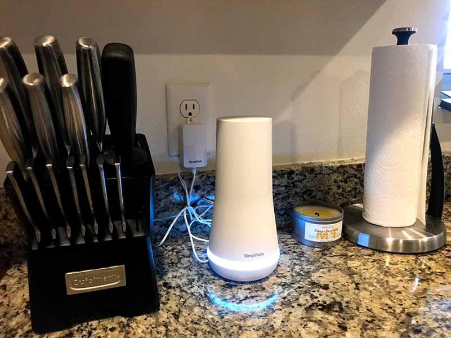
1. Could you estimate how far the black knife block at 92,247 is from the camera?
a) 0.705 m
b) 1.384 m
a
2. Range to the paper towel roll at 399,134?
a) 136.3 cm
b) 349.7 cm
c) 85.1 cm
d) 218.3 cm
c
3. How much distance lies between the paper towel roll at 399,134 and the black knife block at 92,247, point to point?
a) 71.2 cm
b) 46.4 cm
b
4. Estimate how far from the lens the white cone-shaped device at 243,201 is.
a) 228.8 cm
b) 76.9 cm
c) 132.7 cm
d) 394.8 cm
b
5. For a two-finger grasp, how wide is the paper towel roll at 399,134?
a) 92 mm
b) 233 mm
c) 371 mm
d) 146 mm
a
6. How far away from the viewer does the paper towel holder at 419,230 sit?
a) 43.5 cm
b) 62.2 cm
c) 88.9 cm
c
